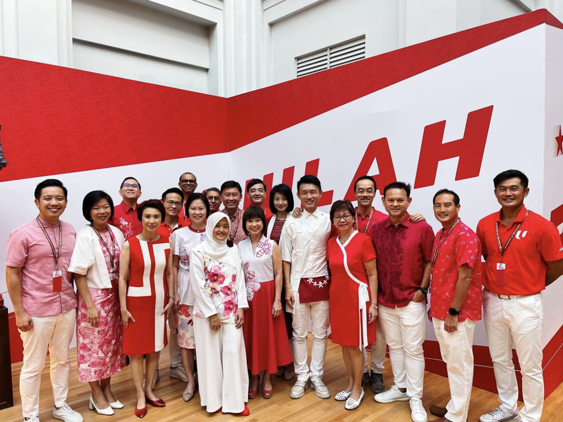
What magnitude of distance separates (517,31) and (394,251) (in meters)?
1.78

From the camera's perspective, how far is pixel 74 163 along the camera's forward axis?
4.06m

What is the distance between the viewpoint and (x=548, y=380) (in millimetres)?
2941

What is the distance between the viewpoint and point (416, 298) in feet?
8.59

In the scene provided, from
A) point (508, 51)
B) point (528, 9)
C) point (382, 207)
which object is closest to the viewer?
point (508, 51)

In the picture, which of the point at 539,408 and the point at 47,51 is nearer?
the point at 539,408

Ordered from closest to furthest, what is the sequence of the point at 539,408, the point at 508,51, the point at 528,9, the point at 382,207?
the point at 539,408 < the point at 508,51 < the point at 382,207 < the point at 528,9

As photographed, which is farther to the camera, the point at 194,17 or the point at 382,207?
the point at 194,17

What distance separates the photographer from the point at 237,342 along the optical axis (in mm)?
2662

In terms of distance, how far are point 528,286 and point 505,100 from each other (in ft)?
4.50

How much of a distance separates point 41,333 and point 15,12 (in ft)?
12.6

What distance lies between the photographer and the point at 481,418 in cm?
261

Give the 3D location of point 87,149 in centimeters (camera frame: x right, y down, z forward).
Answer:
(-194, -61, 414)

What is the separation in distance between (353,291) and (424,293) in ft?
1.46

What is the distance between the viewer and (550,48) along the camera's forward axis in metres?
2.79

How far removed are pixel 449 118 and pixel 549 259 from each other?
1372mm

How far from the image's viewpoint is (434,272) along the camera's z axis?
2.52 metres

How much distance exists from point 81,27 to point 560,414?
20.7 feet

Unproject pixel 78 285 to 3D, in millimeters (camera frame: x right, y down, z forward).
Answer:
(-1270, 465, 2590)

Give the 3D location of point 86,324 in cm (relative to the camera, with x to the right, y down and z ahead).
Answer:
(-124, 72, 263)

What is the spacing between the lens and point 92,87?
416 centimetres

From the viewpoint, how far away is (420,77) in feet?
11.1

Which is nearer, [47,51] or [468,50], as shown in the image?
[468,50]
